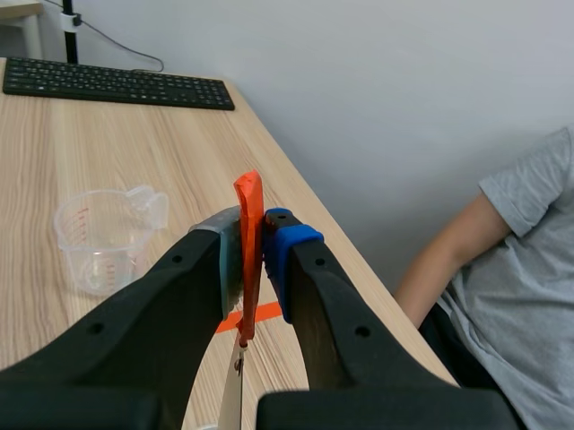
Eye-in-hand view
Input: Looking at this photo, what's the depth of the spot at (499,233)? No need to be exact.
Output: It's about 27 inches away.
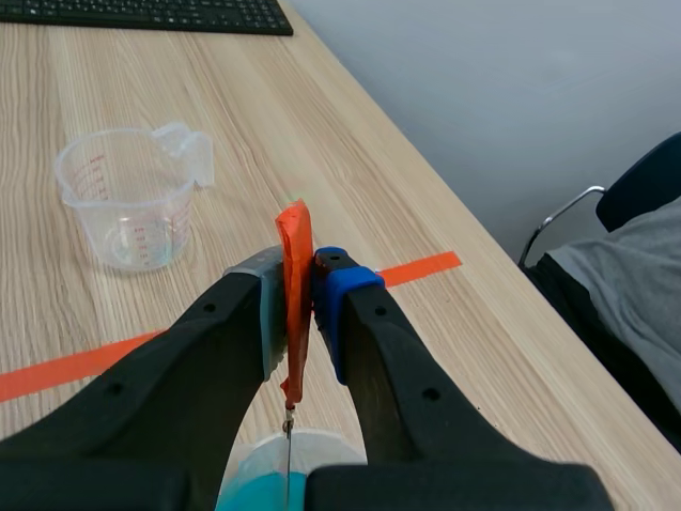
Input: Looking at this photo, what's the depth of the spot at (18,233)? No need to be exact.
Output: It's about 14 inches away.
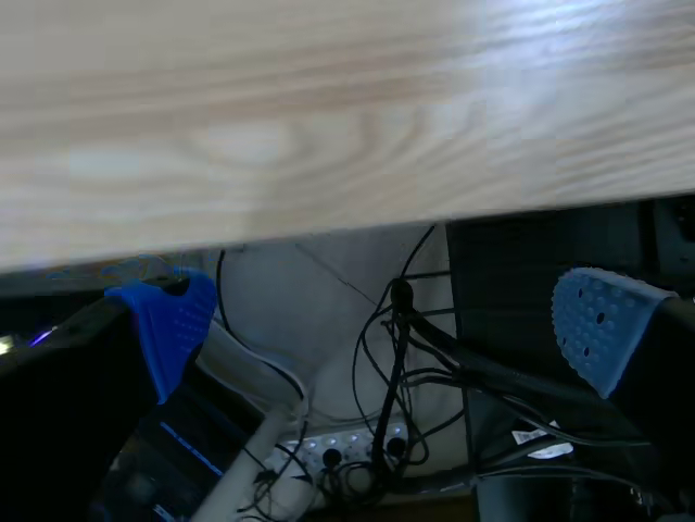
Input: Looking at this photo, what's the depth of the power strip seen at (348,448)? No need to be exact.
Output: It's about 33 inches away.
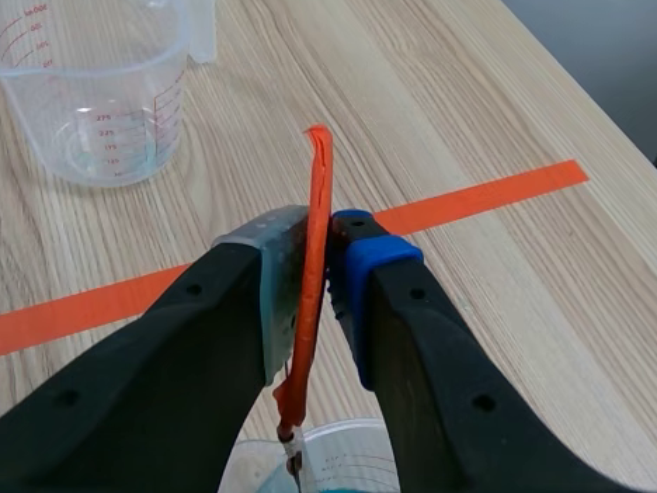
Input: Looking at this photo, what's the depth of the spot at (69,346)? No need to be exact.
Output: It's about 10 inches away.
